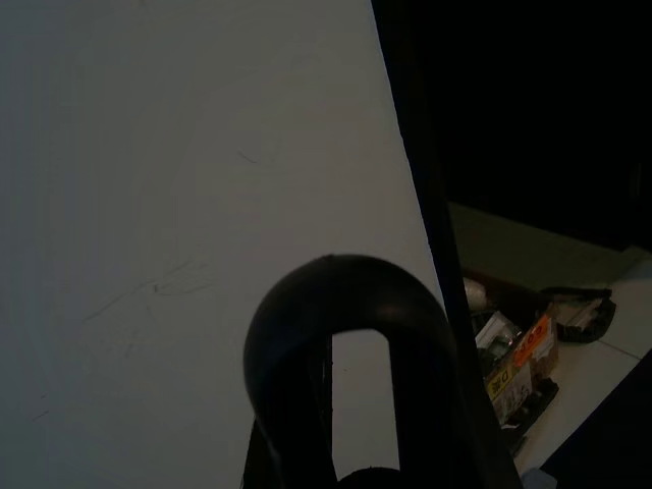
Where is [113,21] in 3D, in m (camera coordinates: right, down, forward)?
(-0.136, -0.140, 0.264)

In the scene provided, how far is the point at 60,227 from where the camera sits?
0.925 feet

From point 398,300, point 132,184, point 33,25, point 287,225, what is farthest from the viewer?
point 287,225

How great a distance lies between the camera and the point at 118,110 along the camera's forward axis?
28.1 centimetres

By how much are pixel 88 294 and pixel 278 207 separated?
0.532 ft

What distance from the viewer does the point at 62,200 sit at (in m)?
0.278

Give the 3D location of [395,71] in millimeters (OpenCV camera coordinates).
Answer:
(63, -151, 371)

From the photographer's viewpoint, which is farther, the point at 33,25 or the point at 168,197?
the point at 168,197

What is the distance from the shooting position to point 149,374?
0.341 m

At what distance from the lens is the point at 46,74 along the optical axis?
254mm

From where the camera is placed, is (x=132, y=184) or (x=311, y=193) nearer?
(x=132, y=184)

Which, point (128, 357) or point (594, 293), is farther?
point (594, 293)

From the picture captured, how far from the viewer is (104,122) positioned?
27.9 centimetres

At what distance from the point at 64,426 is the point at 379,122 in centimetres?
36.6

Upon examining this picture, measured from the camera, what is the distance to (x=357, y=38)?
1.162 feet

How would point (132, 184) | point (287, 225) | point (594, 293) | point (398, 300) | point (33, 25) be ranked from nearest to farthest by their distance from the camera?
point (398, 300) < point (33, 25) < point (132, 184) < point (287, 225) < point (594, 293)

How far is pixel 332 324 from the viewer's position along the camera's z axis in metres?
0.059

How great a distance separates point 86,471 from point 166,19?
35.4cm

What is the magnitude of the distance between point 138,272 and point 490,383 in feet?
2.119

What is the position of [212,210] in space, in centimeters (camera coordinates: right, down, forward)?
(-9.2, -2.4, 33.5)

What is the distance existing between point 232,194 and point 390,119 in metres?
0.168

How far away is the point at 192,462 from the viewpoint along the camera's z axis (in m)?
0.383

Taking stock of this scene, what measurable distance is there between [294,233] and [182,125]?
133 mm
